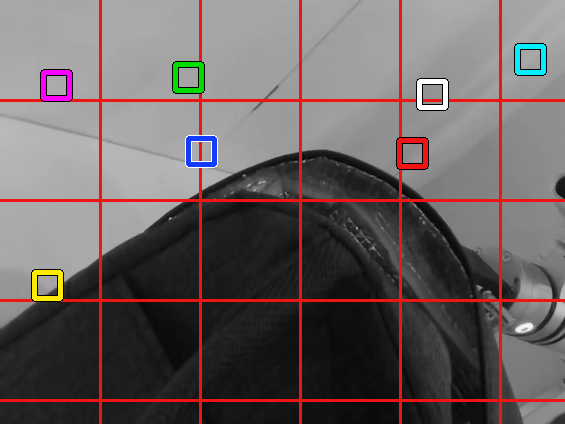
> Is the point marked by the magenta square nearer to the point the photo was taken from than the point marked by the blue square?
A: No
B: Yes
B
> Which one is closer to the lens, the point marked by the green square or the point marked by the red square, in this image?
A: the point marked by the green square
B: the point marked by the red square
A
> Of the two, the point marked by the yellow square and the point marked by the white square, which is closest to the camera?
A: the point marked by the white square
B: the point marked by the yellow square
B
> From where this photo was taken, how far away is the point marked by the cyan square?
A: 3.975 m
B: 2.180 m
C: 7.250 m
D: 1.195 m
D
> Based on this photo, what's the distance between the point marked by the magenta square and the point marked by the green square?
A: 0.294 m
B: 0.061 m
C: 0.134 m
C
